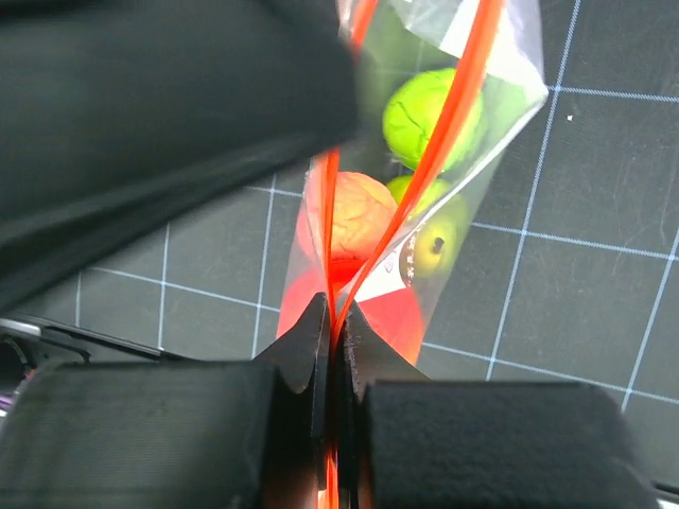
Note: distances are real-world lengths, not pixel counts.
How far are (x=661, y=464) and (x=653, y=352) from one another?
1.188ft

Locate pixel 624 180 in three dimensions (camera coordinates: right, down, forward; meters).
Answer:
(0.208, -0.054, 0.302)

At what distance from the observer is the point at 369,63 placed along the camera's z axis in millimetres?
332

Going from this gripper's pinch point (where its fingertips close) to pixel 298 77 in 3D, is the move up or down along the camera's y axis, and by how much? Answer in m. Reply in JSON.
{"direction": "up", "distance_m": 0.040}

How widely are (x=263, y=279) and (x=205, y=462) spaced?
35.6 centimetres

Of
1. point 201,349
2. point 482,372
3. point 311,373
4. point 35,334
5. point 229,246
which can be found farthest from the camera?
point 35,334

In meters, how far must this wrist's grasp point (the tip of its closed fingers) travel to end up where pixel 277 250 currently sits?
0.235

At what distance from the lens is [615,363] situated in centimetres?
32.3

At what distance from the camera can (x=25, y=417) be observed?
0.032 metres

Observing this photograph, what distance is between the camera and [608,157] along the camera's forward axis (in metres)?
0.302

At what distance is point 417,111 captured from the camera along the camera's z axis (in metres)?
0.270

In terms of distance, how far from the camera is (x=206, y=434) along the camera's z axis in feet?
0.110

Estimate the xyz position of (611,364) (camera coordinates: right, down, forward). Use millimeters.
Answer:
(213, 87, 324)

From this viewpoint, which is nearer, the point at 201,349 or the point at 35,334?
the point at 201,349

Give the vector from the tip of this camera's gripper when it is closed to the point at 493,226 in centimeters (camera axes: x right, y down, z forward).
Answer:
(12.4, -4.0, 18.0)

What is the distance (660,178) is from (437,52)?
187mm

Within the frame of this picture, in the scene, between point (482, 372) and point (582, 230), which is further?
point (482, 372)

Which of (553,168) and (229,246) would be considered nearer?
(553,168)

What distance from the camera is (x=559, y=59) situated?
0.985ft

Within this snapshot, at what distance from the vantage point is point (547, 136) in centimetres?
31.0

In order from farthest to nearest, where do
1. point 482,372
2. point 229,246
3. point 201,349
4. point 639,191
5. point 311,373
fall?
point 201,349 > point 229,246 > point 482,372 > point 639,191 > point 311,373

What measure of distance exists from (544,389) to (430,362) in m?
0.341

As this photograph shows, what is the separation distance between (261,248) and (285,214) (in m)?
0.040

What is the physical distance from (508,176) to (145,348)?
0.384 meters

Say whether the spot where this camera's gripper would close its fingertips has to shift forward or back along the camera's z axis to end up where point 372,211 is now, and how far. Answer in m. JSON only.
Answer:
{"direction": "forward", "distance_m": 0.104}

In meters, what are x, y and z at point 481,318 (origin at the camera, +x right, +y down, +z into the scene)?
(0.116, 0.053, 0.343)

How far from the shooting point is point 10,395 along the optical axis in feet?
0.108
